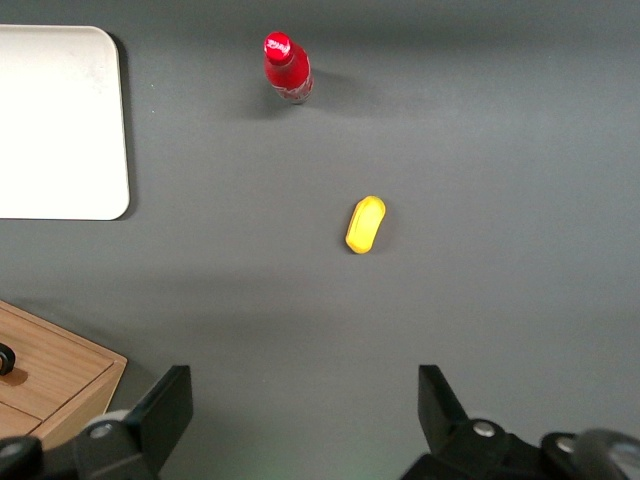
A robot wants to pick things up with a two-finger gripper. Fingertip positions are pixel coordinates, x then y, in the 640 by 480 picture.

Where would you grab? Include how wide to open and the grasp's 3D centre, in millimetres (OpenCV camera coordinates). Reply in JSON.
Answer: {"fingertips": [[258, 72], [307, 50]], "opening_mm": 55, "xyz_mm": [-42, -182, 392]}

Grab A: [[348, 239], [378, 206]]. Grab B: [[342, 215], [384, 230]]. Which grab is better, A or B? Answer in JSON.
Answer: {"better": "B", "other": "too_narrow"}

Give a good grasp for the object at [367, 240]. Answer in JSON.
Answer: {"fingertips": [[345, 215], [381, 229]]}

